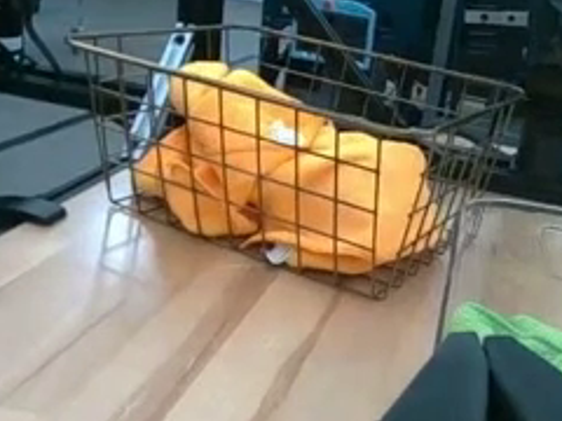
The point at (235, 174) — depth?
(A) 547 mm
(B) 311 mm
(A) 547 mm
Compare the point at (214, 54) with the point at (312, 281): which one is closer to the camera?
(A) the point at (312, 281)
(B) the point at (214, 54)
(A) the point at (312, 281)
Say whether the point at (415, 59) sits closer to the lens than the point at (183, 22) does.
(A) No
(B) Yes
(A) No
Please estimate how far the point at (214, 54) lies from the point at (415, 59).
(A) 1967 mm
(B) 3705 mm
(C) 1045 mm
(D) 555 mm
(A) 1967 mm
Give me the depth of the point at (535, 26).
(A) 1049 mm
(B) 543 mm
(B) 543 mm
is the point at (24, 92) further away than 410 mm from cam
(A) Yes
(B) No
(A) Yes
